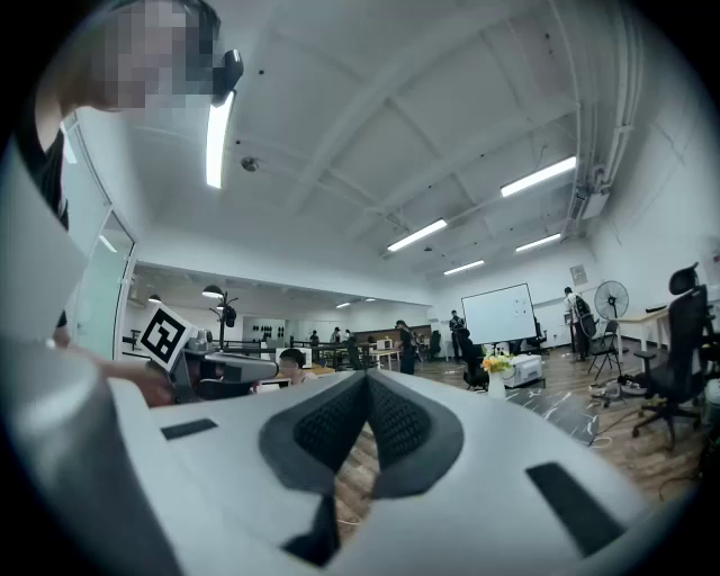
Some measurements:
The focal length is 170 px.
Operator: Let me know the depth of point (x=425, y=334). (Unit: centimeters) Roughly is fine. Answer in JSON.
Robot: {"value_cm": 612}
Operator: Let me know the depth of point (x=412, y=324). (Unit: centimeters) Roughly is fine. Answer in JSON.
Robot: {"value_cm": 642}
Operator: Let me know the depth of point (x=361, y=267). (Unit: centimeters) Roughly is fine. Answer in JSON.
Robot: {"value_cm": 433}
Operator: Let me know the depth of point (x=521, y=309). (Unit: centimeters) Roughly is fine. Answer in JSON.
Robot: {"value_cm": 222}
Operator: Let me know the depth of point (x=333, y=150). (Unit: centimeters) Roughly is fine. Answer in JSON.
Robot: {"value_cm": 210}
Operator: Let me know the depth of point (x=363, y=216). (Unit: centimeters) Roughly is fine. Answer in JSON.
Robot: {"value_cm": 362}
